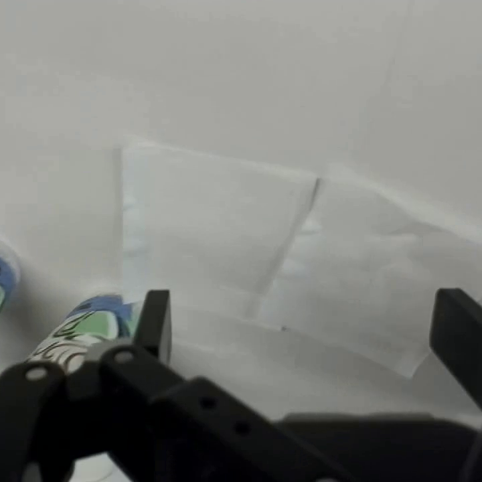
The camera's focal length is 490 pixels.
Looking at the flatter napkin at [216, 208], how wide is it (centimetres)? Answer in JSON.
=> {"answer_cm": 11.2}
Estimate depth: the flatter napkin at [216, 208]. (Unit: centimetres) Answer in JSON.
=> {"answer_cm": 32.1}
